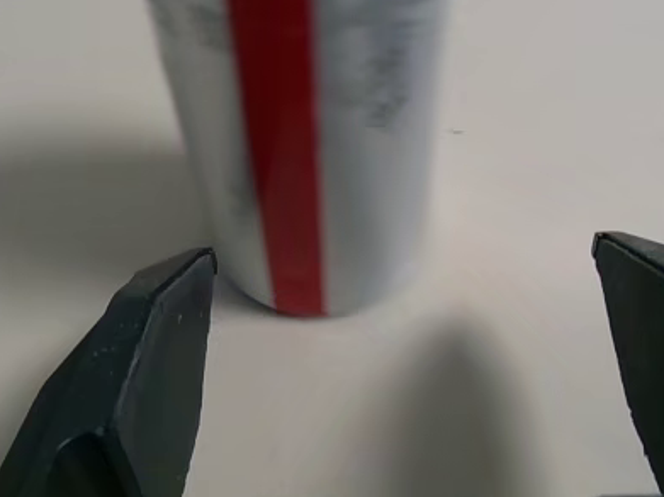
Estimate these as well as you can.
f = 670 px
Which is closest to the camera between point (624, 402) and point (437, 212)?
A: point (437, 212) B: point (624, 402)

B

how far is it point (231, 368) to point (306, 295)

2.3 centimeters.

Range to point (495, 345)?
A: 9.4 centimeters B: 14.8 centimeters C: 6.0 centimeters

B

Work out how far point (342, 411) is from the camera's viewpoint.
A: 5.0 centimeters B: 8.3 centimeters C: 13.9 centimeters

C

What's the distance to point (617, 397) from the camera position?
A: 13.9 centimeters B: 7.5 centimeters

A

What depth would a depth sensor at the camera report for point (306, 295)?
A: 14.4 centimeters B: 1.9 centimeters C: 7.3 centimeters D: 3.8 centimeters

A

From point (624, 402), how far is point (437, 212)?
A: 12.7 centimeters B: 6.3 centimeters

B

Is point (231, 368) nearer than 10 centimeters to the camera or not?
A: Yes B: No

B

